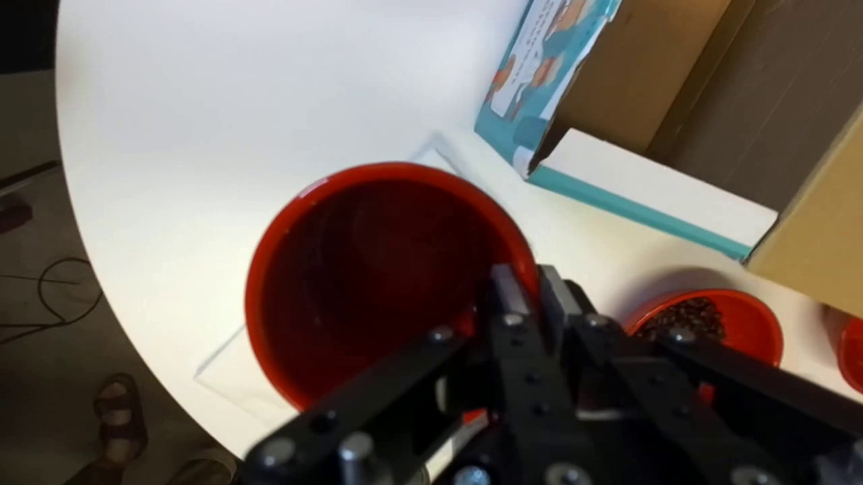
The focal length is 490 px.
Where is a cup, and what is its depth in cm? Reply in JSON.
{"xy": [377, 270], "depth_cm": 23.8}
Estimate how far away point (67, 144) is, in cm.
41.2
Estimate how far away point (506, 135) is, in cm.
30.5
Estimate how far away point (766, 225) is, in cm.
27.5
